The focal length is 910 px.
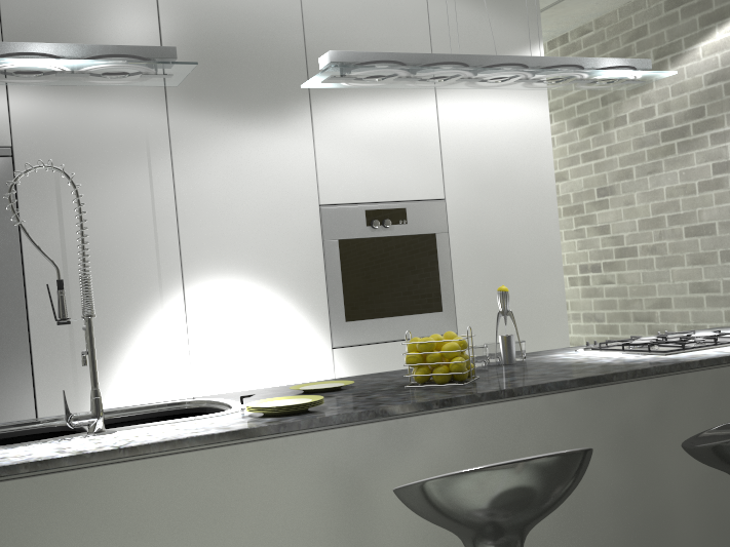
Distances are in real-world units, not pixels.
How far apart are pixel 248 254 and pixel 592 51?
10.8 feet

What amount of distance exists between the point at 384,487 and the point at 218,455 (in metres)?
0.47

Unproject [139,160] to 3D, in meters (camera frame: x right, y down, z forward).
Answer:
(-1.01, -0.50, 4.08)

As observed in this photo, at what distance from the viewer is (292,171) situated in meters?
4.38

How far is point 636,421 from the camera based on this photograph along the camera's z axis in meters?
2.77

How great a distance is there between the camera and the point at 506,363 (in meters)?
3.26

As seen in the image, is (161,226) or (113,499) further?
(161,226)

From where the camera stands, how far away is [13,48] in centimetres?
271

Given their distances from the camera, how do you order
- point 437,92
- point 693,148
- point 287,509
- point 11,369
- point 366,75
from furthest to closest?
point 693,148
point 437,92
point 11,369
point 366,75
point 287,509

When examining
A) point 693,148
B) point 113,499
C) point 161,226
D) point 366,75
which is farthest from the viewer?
point 693,148

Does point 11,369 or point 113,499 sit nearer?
point 113,499

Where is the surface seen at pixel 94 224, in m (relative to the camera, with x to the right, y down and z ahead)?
(-1.18, -0.22, 3.99)

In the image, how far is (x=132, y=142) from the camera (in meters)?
4.08

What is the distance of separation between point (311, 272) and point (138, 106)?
1.10 m

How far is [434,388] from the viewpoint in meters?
2.75

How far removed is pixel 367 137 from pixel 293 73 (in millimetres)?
479

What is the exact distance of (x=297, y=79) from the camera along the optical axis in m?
4.42

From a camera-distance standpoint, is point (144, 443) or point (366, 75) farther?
point (366, 75)

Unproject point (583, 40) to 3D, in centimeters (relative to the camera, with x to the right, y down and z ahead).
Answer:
(153, -163, 641)

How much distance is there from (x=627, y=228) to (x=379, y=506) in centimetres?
421

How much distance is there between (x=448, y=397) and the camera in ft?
8.24

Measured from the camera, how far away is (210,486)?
223cm

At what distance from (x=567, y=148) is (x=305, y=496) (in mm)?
4863
